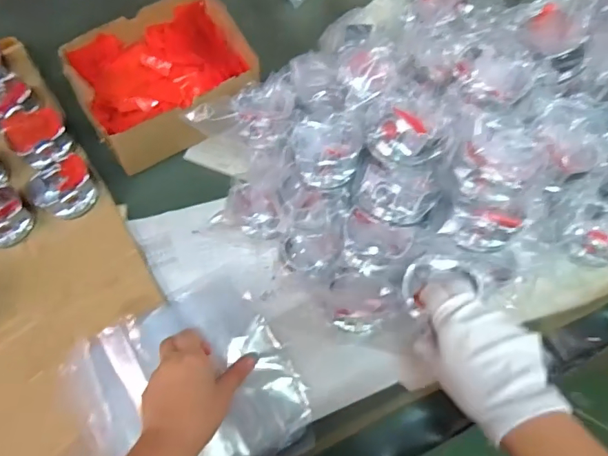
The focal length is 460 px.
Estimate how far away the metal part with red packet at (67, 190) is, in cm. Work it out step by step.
Endpoints: (33, 205), (91, 169)
True size ~ 8.2 cm
Size in pixels = sqrt((91 - 33)**2 + (205 - 169)**2) = 68 px
Distance from the camera = focal length * true size / size in pixels = 460 * 8.2 / 68 = 55.5 cm
